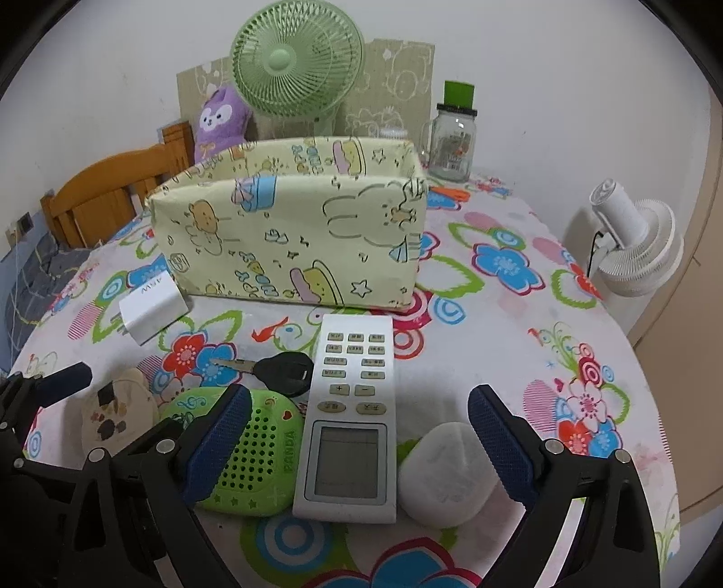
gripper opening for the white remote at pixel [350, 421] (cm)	4.3
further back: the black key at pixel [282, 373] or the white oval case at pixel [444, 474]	black key
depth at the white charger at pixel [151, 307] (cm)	17.5
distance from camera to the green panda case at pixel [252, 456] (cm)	11.9
